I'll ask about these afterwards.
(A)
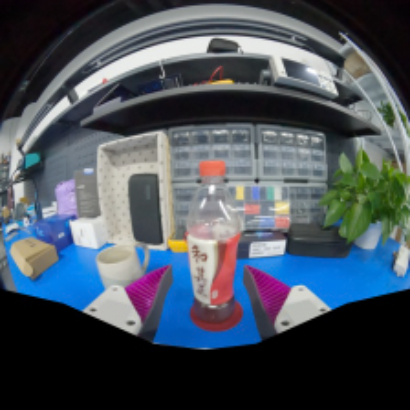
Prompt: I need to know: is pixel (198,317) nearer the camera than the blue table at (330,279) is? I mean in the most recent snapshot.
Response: yes

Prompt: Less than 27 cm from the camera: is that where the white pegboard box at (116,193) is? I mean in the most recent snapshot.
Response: no

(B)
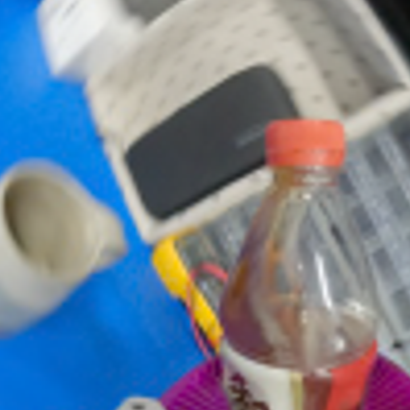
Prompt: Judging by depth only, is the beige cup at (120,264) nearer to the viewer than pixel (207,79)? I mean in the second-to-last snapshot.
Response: yes

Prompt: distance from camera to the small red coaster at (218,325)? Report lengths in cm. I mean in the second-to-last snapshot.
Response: 19 cm

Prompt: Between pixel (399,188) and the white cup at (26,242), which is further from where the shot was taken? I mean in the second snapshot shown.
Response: pixel (399,188)

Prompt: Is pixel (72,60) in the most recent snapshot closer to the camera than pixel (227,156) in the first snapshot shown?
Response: yes

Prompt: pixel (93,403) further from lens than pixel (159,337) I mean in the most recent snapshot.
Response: no

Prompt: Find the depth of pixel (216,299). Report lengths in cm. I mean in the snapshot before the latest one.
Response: 18 cm

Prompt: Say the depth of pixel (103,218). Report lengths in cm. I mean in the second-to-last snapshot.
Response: 48 cm

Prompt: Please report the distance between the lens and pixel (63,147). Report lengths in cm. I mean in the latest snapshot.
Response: 39 cm

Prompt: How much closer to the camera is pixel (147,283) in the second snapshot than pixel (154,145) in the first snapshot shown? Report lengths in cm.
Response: 8 cm

